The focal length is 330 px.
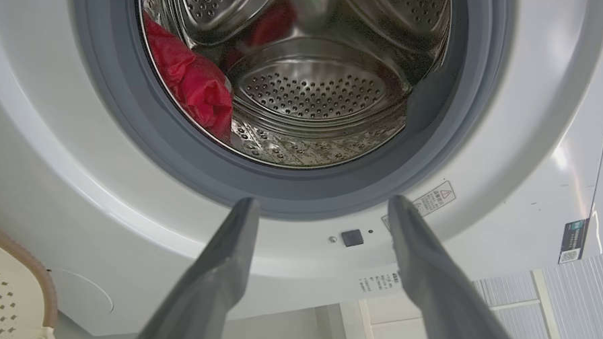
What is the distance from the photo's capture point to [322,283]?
15.40 inches

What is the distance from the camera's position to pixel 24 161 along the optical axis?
330 millimetres

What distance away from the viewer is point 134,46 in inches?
13.20

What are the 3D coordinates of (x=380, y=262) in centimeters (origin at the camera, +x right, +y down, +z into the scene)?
(9.0, 10.8, 37.1)

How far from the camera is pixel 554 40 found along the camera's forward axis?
0.787 ft

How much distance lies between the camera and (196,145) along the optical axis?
373 millimetres

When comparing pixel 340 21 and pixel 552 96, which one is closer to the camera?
pixel 552 96

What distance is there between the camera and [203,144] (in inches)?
15.39

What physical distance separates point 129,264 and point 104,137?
16.1cm

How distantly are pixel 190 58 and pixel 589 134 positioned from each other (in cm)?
41.1

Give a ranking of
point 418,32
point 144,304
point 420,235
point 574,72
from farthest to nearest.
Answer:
point 418,32 > point 144,304 > point 574,72 > point 420,235

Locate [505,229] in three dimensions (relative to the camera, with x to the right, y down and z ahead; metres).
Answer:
(0.211, 0.062, 0.322)

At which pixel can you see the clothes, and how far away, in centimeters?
(190,79), 39.9 centimeters

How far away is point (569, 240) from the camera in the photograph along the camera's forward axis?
325mm

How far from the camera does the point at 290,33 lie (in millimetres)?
630

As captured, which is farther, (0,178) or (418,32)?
(418,32)

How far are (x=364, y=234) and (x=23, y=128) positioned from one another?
0.345m

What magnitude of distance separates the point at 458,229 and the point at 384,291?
0.124 m
